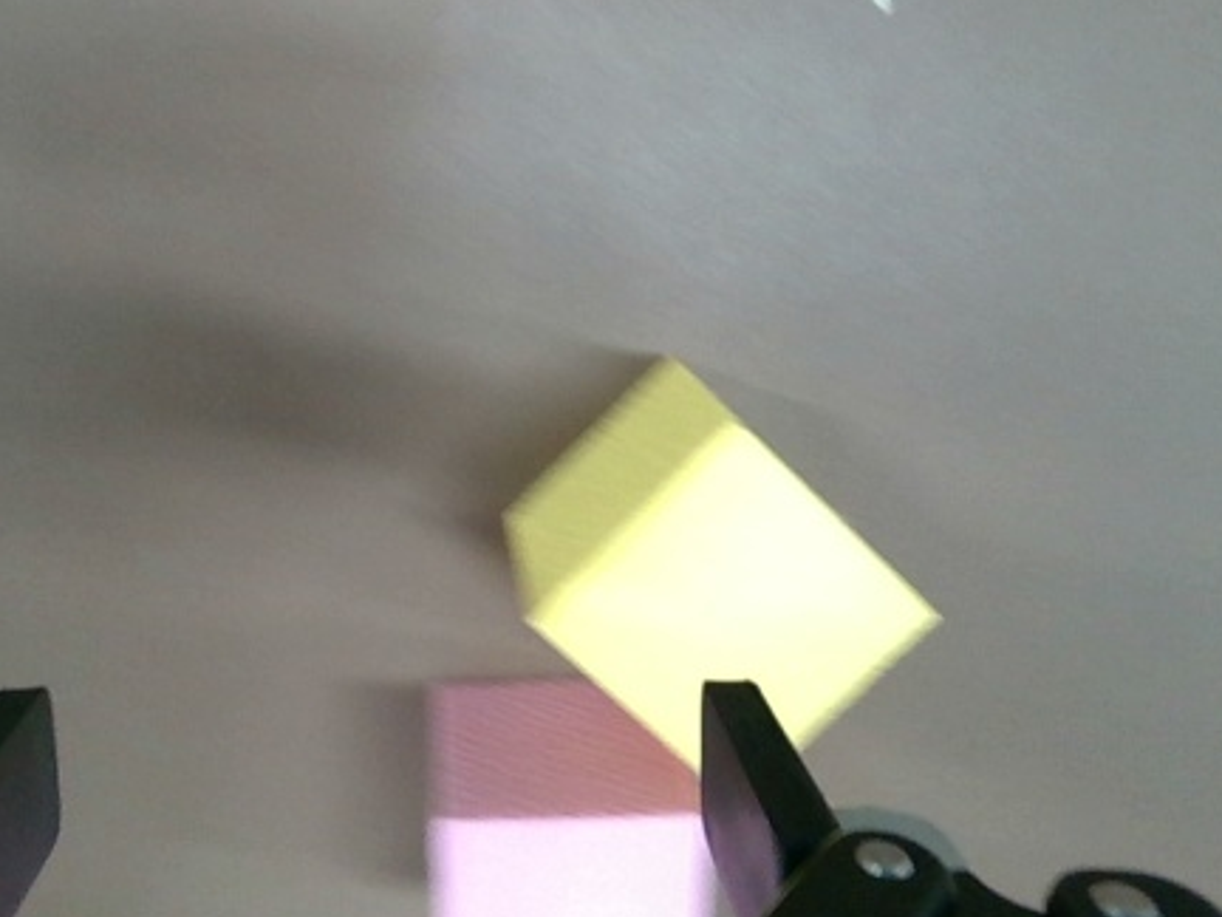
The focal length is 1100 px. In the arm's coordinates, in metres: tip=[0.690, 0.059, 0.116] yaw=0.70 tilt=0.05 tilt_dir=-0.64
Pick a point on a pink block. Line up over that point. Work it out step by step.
Pink block: at (572, 873)
Spot straight below the gripper: (397, 465)
Offset right in the image ~ 0.039 m
Offset up in the image ~ -0.080 m
Image right, in the arm's axes = (cos(yaw), sin(yaw)) = (cos(0.70), sin(0.70)) = (0.765, 0.644)
Image up, in the arm's axes = (-sin(yaw), cos(yaw)) = (-0.644, 0.765)
Move = offset right * image right + offset up * image up = 0.039 * (0.765, 0.644) + (-0.080) * (-0.644, 0.765) = (0.081, -0.036) m
New position = tip + move = (0.690, 0.059) + (0.081, -0.036) = (0.771, 0.023) m
Length of the move = sqrt(0.081**2 + (-0.036)**2) = 0.089 m
Already lined up (within 0.02 m)? 0.089 >= 0.02, so no
